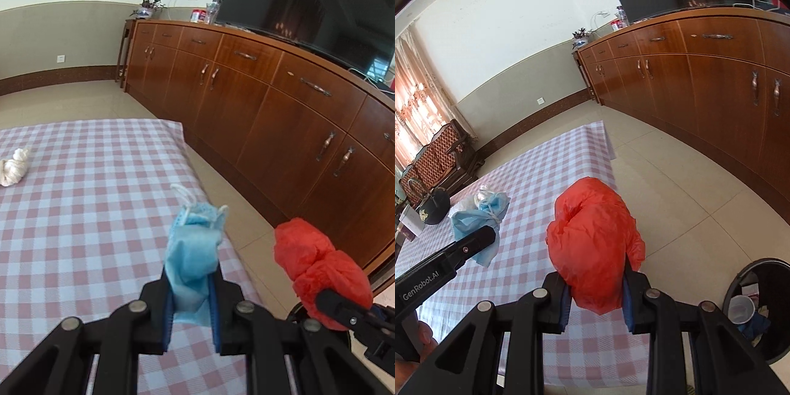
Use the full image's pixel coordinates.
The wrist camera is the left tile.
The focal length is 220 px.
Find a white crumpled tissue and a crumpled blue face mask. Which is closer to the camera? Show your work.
White crumpled tissue: pixel (14, 169), depth ~ 21.7 cm
Crumpled blue face mask: pixel (193, 248), depth ~ 9.0 cm
Depths: 9.0 < 21.7
Answer: crumpled blue face mask
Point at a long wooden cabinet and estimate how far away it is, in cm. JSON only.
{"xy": [269, 108], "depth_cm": 82.7}
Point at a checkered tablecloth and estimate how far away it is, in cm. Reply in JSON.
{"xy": [53, 252], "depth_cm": 18.6}
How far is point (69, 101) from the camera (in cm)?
155.6
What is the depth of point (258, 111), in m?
0.878
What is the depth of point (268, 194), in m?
0.971
